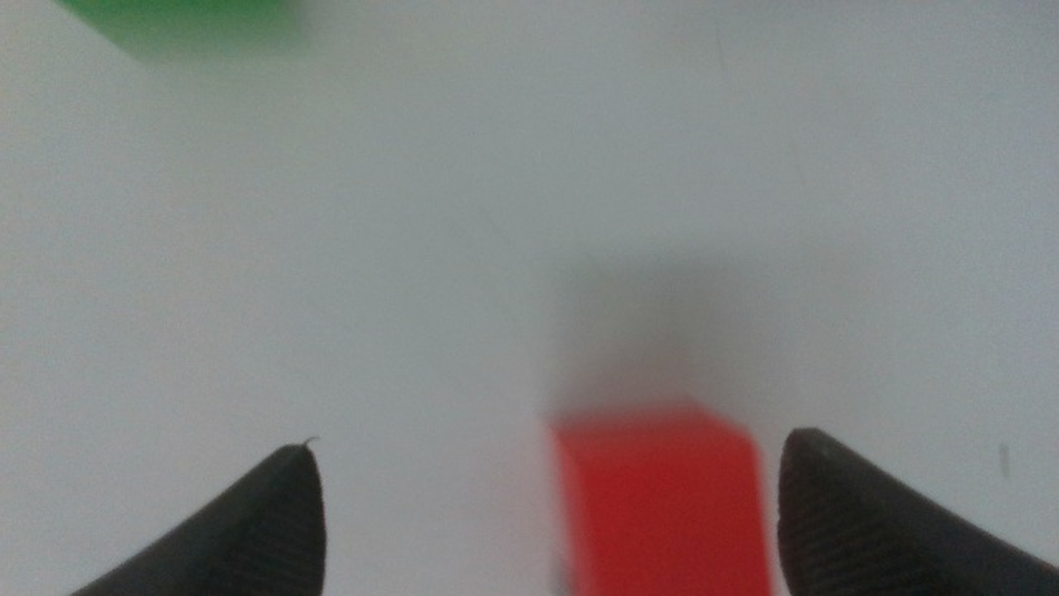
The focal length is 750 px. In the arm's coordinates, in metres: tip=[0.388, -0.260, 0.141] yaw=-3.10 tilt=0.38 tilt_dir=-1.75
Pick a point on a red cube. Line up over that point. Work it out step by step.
Red cube: at (664, 500)
Spot straight below the gripper: (516, 386)
Error right in the image ≈ 0.035 m
Error up in the image ≈ -0.025 m
Image right, in the arm's axes = (cos(yaw), sin(yaw)) = (cos(-3.10), sin(-3.10)) = (-0.999, -0.042)
Image up, in the arm's axes = (-sin(yaw), cos(yaw)) = (0.042, -0.999)
Move = error right × image right + error up × image up = 0.035 × (-0.999, -0.042) + (-0.025) × (0.042, -0.999) = (-0.036, 0.024) m
New position = tip + move = (0.388, -0.260) + (-0.036, 0.024) = (0.352, -0.236) m
Distance to move = √((-0.036)² + 0.024²) = 0.043 m
Already lined up (within 0.02 m)? 0.043 ≥ 0.02, so no
